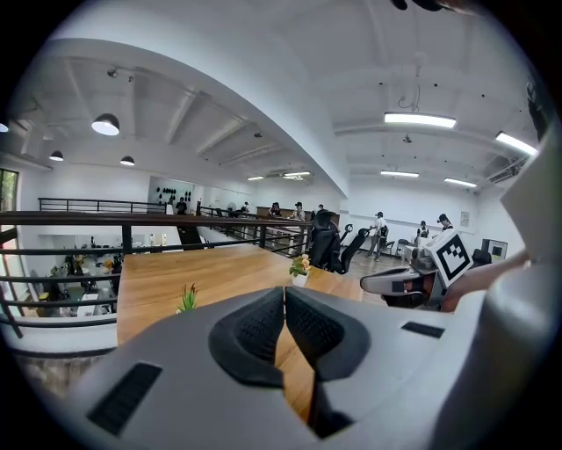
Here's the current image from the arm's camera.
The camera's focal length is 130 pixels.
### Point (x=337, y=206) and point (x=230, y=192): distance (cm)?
445.6 cm

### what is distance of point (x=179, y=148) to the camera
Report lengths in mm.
4060 mm

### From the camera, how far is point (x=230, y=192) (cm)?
528.7 cm

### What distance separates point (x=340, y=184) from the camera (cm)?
371.2 cm

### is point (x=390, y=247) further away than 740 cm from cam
No

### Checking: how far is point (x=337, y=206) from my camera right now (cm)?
507.9 cm

